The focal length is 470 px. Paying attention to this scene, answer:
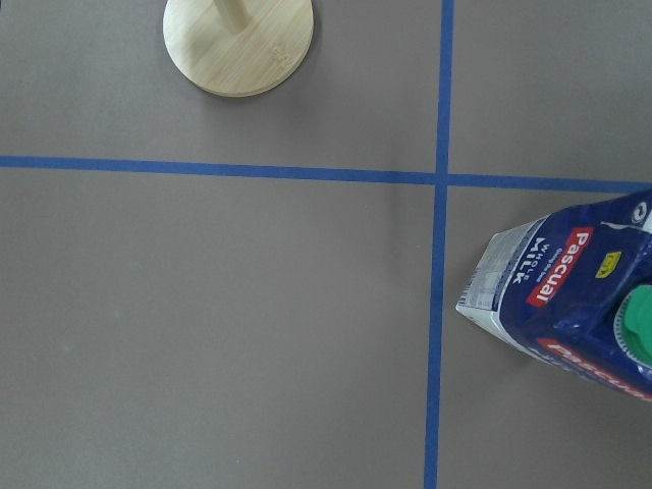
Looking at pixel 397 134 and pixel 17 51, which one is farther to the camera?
pixel 17 51

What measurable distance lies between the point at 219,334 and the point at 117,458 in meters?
0.129

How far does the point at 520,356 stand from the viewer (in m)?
0.371

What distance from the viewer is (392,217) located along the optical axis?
15.18 inches

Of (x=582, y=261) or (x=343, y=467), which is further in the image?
(x=343, y=467)

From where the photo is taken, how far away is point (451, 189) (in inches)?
15.15

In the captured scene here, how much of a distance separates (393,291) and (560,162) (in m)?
0.170

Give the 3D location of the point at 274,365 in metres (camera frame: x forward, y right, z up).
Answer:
(0.381, -0.042, -0.095)

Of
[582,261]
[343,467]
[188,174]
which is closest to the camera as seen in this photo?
[582,261]

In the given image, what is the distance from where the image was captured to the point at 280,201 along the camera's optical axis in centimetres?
39.2

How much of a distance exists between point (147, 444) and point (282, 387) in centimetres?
11.9

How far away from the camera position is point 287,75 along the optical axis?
39.1 centimetres

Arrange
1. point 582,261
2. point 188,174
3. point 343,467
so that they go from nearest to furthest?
1. point 582,261
2. point 343,467
3. point 188,174

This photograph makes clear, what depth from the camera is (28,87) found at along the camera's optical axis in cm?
41.3

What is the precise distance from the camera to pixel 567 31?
0.390 m

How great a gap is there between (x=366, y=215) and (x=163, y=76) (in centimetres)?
21.1

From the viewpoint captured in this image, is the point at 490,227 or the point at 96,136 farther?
the point at 96,136

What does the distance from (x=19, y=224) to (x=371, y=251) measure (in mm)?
299

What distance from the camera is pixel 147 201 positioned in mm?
398

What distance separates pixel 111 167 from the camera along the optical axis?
15.84 inches

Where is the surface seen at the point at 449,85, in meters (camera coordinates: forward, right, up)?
(0.392, 0.102, 0.134)

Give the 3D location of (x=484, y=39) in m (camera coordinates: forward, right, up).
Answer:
(0.393, 0.131, 0.173)

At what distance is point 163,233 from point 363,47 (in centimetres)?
22.9
